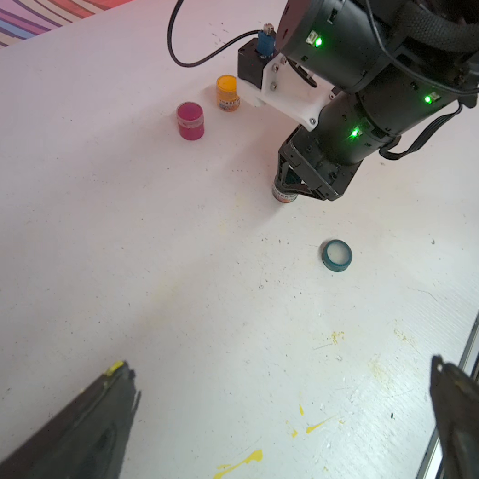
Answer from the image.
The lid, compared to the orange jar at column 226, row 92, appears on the right side in the image.
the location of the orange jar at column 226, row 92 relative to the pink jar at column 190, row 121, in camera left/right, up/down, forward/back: 4 centimeters to the right, 5 centimeters up and 4 centimeters forward
